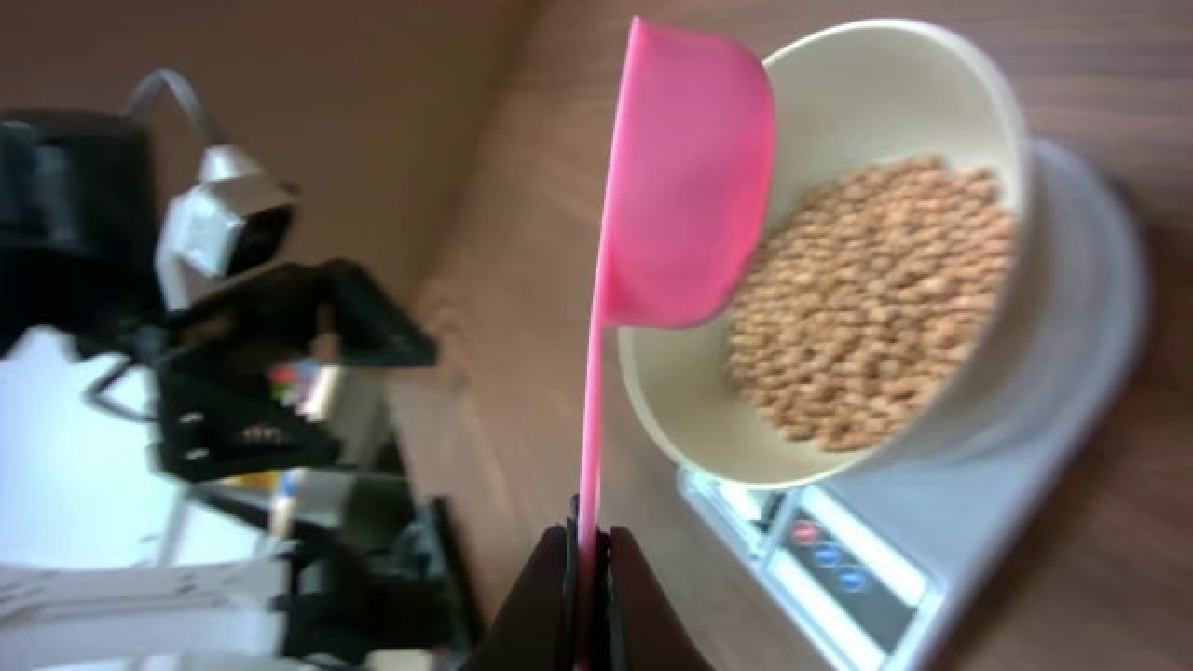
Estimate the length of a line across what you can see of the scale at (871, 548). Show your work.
Real size: about 19.4 cm
Opposite edges: (772, 595), (1139, 257)
Apparent size = sqrt((1139 - 772)^2 + (595 - 257)^2) = 499 px
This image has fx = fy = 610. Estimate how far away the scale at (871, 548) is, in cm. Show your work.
Depth = focal length * real size / apparent size = 610 * 19.4 / 499 = 23.7 cm
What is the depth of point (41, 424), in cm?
166.9
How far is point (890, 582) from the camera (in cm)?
23.4
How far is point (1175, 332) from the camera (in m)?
0.196
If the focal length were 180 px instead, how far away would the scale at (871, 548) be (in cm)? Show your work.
Depth = focal length * real size / apparent size = 180 * 19.4 / 499 = 7.0 cm
